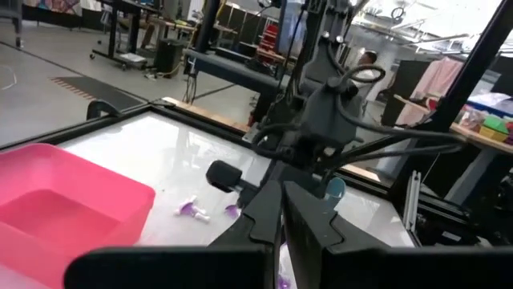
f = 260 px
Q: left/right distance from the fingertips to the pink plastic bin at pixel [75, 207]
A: 262 mm left or so.
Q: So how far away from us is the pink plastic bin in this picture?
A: Its depth is about 352 mm.
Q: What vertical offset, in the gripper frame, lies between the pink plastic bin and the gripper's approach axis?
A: Offset is 143 mm down.
